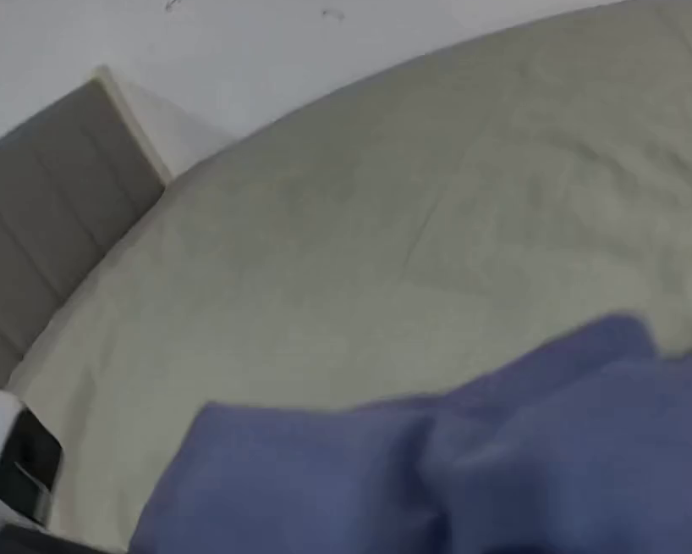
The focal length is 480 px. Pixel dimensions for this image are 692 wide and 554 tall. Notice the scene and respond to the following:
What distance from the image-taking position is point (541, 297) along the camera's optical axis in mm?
234

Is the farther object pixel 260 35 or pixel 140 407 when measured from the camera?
pixel 260 35

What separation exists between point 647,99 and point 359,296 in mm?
306

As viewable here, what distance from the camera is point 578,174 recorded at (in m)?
0.31

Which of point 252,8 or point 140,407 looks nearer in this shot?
point 140,407

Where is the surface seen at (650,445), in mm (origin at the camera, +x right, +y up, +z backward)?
(98, -54, -127)

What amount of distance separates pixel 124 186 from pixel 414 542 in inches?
45.81

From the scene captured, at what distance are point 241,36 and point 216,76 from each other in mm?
115

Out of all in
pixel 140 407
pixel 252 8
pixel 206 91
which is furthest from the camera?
pixel 206 91

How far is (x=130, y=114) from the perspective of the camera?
1.18 m

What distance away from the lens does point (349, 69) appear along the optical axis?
3.391ft

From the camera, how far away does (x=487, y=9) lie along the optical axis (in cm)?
89.4

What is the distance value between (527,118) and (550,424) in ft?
1.29

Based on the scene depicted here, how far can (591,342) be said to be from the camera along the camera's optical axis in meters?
0.19

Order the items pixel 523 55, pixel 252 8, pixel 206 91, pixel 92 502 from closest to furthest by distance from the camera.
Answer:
pixel 92 502
pixel 523 55
pixel 252 8
pixel 206 91

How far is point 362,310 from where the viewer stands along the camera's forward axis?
13.12 inches

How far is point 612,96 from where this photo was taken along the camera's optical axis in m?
0.40

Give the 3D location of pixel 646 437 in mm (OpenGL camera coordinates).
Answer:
(97, -52, -130)

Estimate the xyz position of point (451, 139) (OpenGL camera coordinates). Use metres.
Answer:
(0.111, 0.156, -0.523)

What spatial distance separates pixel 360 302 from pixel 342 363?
6.0 cm

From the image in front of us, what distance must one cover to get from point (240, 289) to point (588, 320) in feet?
1.23

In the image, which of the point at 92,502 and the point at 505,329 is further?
the point at 92,502

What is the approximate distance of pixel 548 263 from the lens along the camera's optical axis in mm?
253
